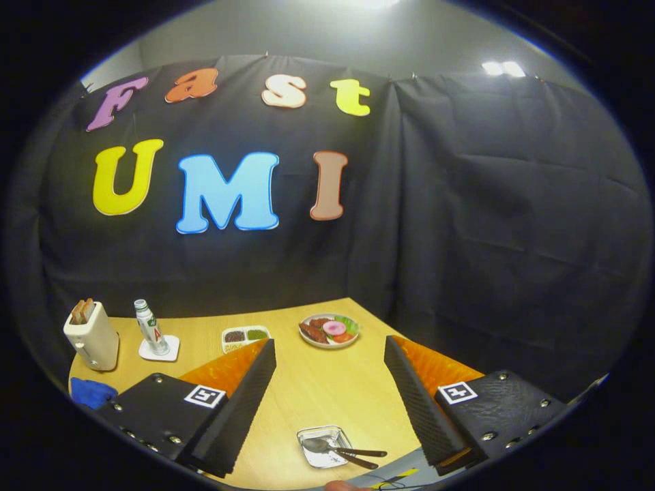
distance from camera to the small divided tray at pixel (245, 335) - 64cm
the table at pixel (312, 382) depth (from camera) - 46cm
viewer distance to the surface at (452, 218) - 80cm
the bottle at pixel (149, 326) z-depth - 43cm
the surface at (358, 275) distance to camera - 101cm
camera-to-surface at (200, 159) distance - 63cm
